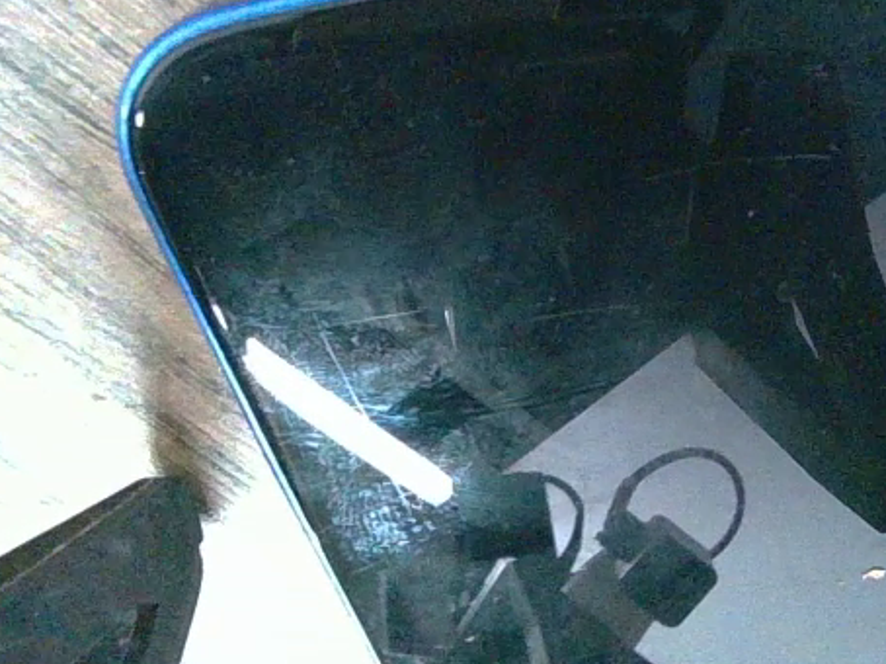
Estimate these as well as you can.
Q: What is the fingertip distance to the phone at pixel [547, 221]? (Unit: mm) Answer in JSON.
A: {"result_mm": 41}
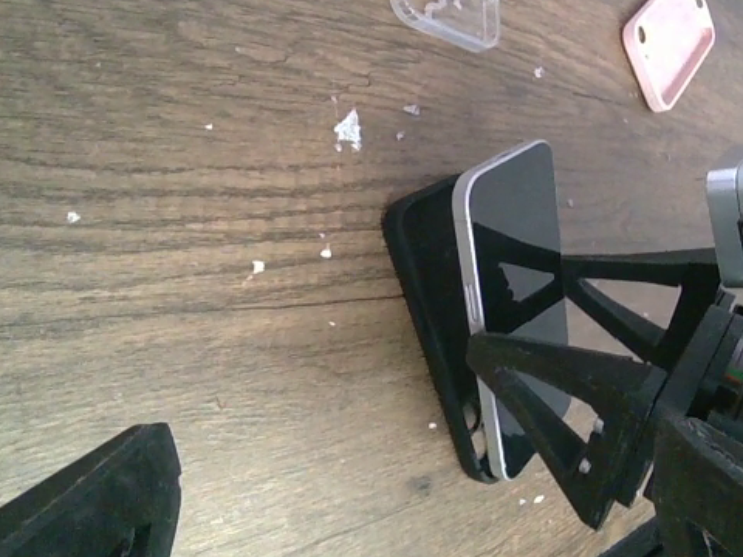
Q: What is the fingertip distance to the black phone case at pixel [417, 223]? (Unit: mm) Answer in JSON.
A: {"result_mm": 193}
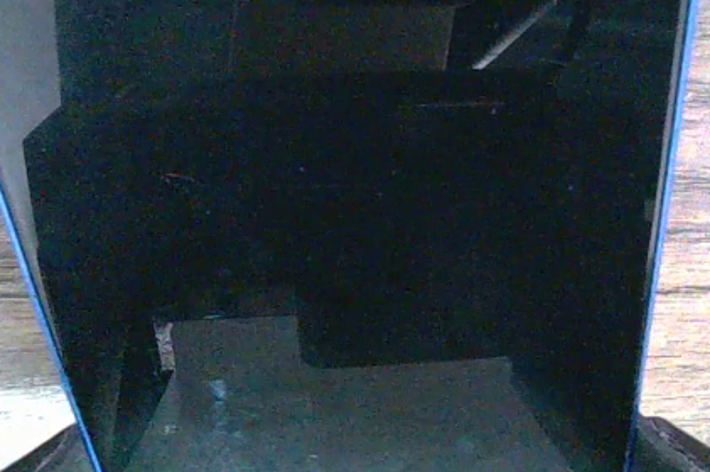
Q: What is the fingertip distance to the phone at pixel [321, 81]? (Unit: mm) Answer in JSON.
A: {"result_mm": 57}
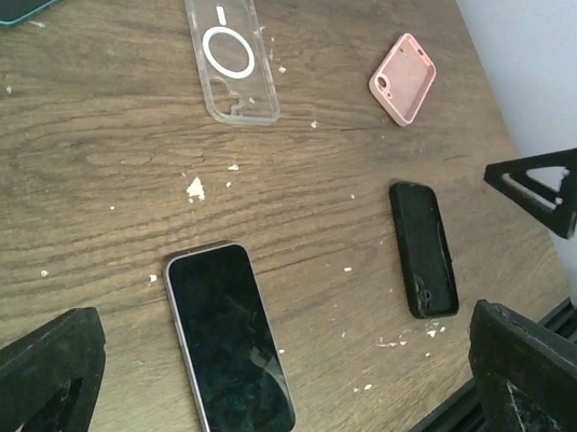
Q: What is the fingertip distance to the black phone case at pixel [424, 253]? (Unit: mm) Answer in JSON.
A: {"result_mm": 417}
